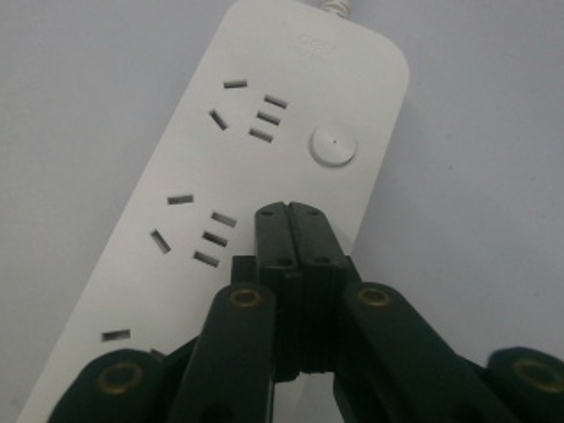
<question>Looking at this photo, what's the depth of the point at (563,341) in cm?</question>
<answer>15.4cm</answer>
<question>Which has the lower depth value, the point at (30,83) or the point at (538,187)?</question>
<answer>the point at (30,83)</answer>
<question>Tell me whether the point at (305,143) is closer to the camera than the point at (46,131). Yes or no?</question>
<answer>yes</answer>
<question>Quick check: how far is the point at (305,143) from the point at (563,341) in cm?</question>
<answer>12.5cm</answer>
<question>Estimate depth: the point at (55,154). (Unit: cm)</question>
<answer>14.0cm</answer>
